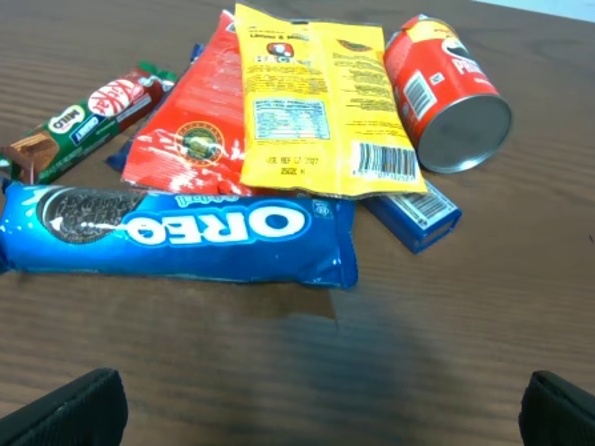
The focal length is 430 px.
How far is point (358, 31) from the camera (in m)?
0.33
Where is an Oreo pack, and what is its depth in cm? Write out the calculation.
Position in the image: (72, 230)
Edges: (165, 274), (166, 193)
Apparent size = sqrt((166 - 165)**2 + (274 - 193)**2) = 81 px
Physical size ~ 4.1 cm
Distance from the camera = focal length * physical size / apparent size = 430 * 4.1 / 81 = 21.8 cm
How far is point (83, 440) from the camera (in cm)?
8.1
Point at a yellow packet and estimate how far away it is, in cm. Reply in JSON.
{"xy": [330, 148], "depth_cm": 24.3}
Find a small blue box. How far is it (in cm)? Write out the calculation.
Position in the image: (418, 217)
Edges: (391, 231), (435, 187)
Apparent size = sqrt((435 - 391)**2 + (231 - 187)**2) = 62 px
Physical size ~ 4.1 cm
Distance from the camera = focal length * physical size / apparent size = 430 * 4.1 / 62 = 28.4 cm
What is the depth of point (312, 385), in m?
0.21
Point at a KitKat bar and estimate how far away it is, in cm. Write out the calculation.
Position in the image: (60, 141)
Edges: (69, 106), (95, 150)
Apparent size = sqrt((95 - 69)**2 + (150 - 106)**2) = 51 px
Physical size ~ 3.1 cm
Distance from the camera = focal length * physical size / apparent size = 430 * 3.1 / 51 = 26.1 cm
